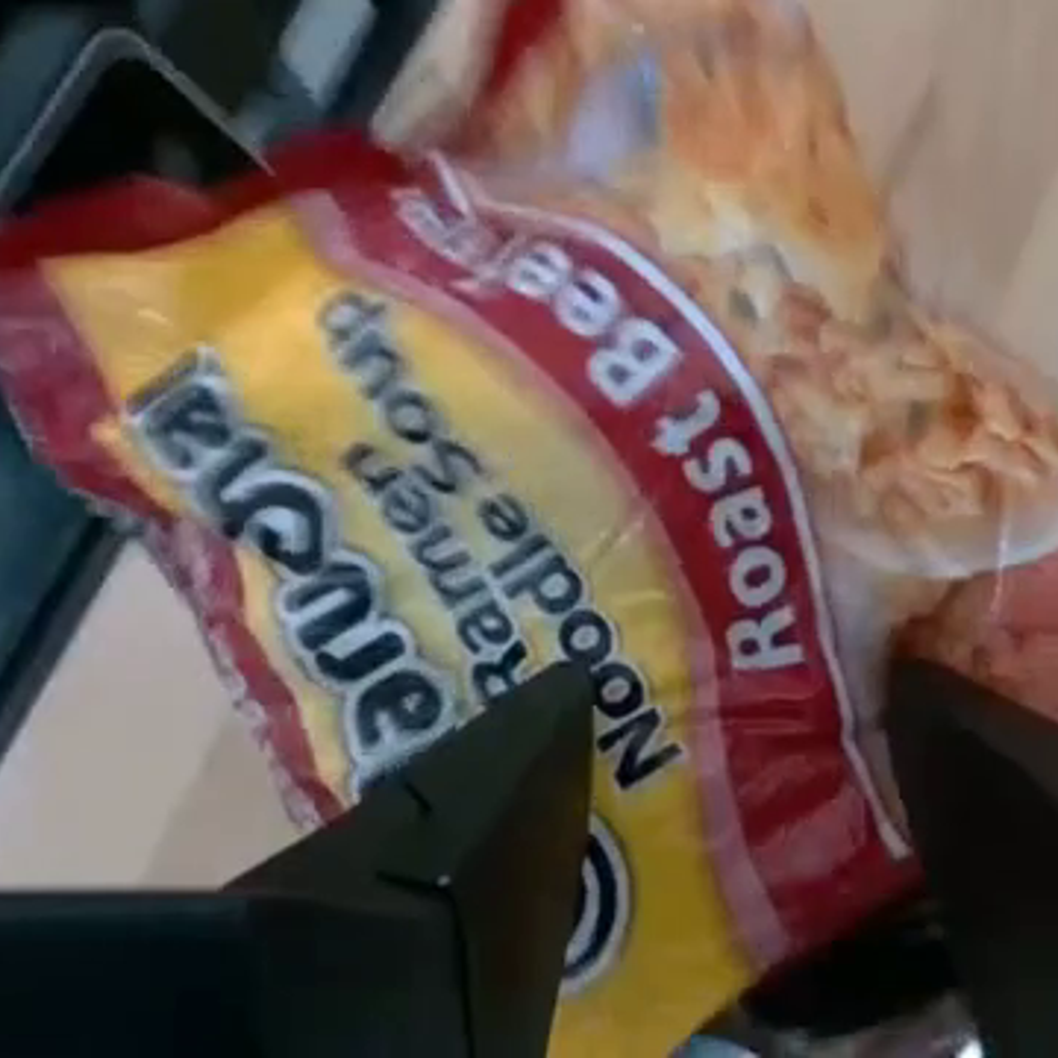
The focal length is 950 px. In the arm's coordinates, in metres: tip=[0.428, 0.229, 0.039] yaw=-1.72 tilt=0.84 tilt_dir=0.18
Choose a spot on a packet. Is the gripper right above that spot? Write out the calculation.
Packet: pixel (556, 504)
Where the gripper would land: (740, 692)
Error right in the picture ≈ -0.015 m
Error up in the picture ≈ 0.018 m
Picture right, in the arm's axes = (cos(yaw), sin(yaw)) = (cos(-1.72), sin(-1.72)) = (-0.149, -0.989)
Picture up, in the arm's axes = (-sin(yaw), cos(yaw)) = (0.989, -0.149)
Move = error right × picture right + error up × picture up = -0.015 × (-0.149, -0.989) + 0.018 × (0.989, -0.149) = (0.020, 0.012) m
Goal = tip + move = (0.428, 0.229) + (0.020, 0.012) = (0.448, 0.241) m
Distance to move = √(0.020² + 0.012²) = 0.023 m
Lined up (within 0.02 m)? 0.023 ≥ 0.02, so no
